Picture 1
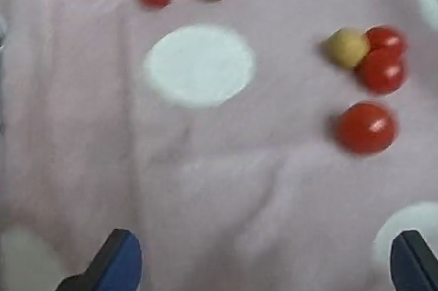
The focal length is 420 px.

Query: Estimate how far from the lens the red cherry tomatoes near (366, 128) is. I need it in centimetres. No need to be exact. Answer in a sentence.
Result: The red cherry tomatoes near (366, 128) sit 22 cm from the camera.
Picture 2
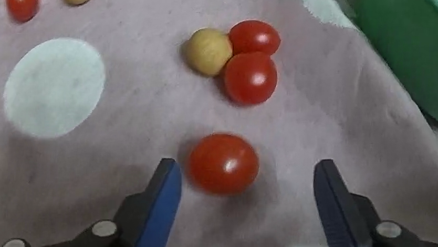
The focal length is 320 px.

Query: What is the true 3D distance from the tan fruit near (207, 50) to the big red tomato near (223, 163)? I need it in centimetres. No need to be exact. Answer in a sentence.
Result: The Euclidean distance from the tan fruit near (207, 50) to the big red tomato near (223, 163) measures 7 cm.
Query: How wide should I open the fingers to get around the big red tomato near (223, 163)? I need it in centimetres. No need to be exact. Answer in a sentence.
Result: A gripper closing on the big red tomato near (223, 163) needs an opening of about 3 cm.
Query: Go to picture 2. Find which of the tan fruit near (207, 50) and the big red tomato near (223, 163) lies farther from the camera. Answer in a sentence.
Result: When the tan fruit near (207, 50) and the big red tomato near (223, 163) are compared by camera distance, the farther is the tan fruit.
